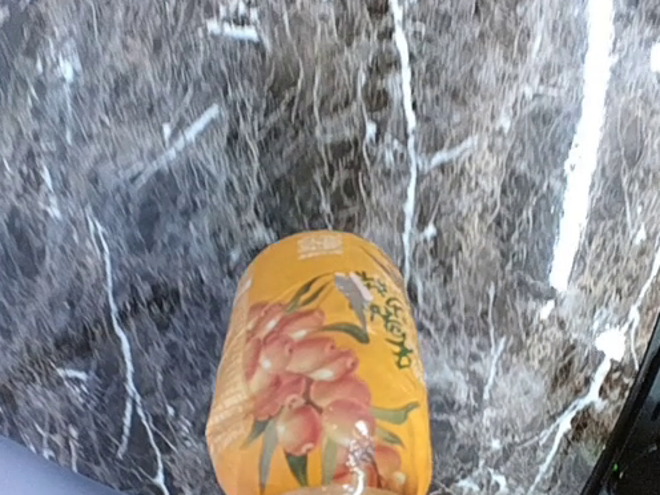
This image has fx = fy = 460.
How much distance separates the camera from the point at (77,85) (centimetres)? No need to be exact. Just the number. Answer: 30
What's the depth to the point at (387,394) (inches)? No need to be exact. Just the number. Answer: 4
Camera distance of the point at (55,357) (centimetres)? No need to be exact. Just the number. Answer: 36
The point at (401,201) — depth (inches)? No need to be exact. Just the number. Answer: 11
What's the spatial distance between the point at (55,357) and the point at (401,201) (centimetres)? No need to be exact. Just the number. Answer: 33
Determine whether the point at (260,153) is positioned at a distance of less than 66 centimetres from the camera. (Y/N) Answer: Y
